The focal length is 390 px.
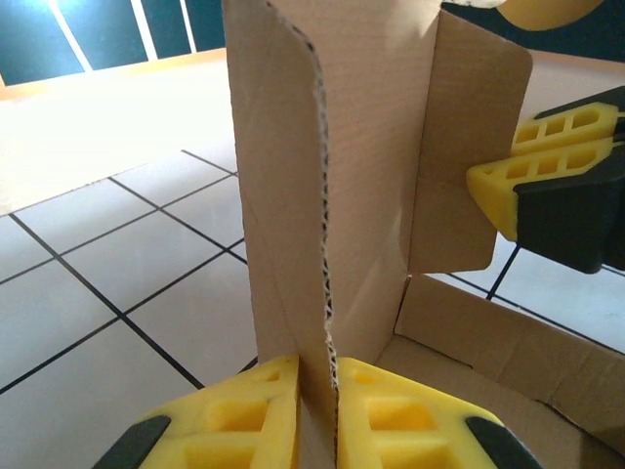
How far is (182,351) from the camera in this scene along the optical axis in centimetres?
25.4

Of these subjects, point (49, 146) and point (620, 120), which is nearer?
point (620, 120)

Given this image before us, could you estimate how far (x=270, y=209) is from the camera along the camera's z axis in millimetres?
81

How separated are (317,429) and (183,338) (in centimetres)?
19.6

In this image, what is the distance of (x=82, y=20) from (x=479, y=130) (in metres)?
0.37

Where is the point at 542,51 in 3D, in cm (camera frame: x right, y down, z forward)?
(34.7, -27.7, 57.2)

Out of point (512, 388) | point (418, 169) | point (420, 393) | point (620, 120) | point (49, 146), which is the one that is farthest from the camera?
point (49, 146)

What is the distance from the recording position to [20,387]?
0.23 meters

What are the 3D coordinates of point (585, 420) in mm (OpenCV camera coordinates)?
(153, 102, 213)

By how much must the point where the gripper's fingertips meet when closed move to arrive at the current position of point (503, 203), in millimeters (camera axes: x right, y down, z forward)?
(84, -49, 77)

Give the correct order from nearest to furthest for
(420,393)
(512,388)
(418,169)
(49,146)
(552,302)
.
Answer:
(420,393)
(418,169)
(512,388)
(552,302)
(49,146)

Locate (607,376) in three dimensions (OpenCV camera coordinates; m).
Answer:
(0.155, 0.073, 0.199)

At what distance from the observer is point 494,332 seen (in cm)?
22.9

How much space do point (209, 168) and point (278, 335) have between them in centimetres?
39.0

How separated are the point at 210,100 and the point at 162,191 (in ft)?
0.53

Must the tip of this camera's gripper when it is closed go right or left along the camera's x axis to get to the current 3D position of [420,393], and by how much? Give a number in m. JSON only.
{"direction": "right", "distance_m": 0.019}

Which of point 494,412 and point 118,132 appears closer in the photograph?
point 494,412

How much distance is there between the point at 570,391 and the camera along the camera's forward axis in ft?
0.70

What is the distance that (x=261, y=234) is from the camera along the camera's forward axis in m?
0.09

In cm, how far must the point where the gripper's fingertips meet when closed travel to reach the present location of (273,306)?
2.0

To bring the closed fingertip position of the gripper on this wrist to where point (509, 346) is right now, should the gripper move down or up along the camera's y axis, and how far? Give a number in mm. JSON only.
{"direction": "down", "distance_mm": 31}

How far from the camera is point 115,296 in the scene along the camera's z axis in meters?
0.29

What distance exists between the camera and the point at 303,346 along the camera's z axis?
0.08 meters

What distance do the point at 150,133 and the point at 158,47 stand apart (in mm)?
95

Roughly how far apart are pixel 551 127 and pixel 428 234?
8.2cm

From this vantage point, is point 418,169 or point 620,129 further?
point 418,169

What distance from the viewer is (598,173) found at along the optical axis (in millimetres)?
142
